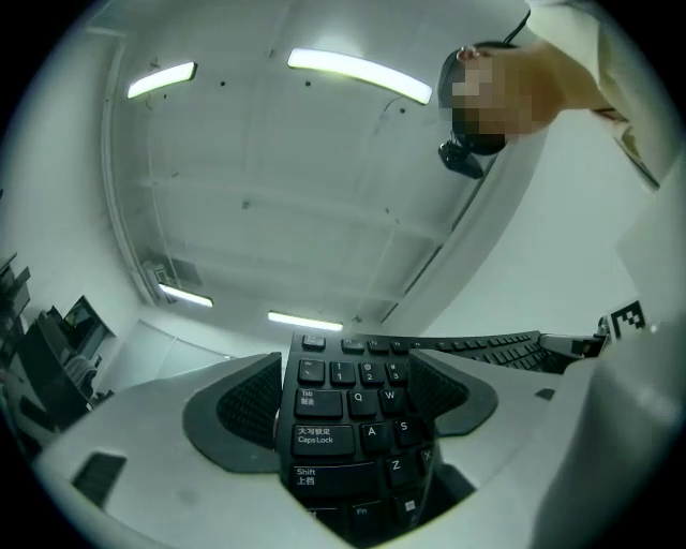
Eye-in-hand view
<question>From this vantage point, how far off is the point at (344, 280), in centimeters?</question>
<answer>roughly 290.3 centimeters</answer>
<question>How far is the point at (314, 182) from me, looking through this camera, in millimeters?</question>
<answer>roughly 1832 millimeters</answer>
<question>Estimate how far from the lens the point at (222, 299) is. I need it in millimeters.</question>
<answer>roughly 2872 millimeters</answer>
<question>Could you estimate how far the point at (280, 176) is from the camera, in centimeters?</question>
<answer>roughly 174.7 centimeters</answer>
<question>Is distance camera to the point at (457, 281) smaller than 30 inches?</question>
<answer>no</answer>
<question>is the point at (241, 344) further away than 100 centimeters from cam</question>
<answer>yes</answer>
